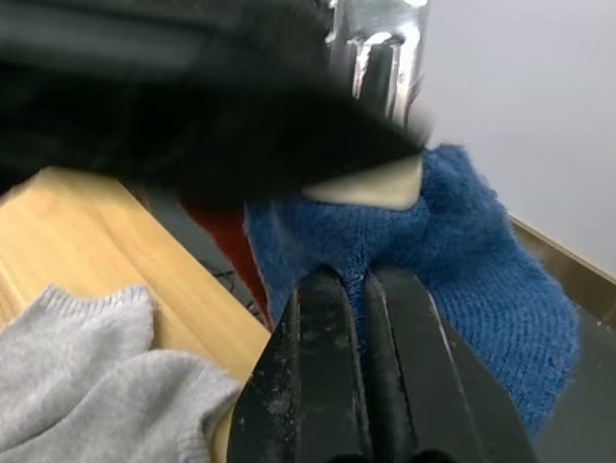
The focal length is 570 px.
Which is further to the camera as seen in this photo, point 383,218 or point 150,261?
point 150,261

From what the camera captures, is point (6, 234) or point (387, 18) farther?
point (6, 234)

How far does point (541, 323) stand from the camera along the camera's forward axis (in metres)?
0.109

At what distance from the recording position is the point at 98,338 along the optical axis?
12.88 inches

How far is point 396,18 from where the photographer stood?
10.7 centimetres

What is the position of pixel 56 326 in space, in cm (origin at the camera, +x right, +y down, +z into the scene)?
(-15.1, 5.7, 33.8)

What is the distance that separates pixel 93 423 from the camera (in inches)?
11.32

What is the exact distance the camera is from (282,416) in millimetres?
63

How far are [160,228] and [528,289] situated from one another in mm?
345

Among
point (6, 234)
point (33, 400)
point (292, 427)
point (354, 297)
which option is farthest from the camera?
point (6, 234)

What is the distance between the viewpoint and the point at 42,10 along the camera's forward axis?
0.082 m

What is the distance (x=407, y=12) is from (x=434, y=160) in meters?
0.029

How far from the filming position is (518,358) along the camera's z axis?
106 millimetres

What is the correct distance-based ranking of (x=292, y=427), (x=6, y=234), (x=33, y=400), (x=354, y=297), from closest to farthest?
(x=292, y=427) < (x=354, y=297) < (x=33, y=400) < (x=6, y=234)

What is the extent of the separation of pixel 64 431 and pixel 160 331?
3.19 inches

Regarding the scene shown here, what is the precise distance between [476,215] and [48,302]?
12.30 inches

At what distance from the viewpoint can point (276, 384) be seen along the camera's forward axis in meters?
0.068

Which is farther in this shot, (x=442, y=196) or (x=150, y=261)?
(x=150, y=261)

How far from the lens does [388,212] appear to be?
101 millimetres

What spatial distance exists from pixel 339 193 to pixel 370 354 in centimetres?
3.5

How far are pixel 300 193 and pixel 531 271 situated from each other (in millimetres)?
52

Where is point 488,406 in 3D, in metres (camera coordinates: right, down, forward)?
(0.020, 0.019, 0.063)

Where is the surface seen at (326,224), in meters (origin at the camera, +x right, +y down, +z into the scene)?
(0.003, -0.001, 0.101)
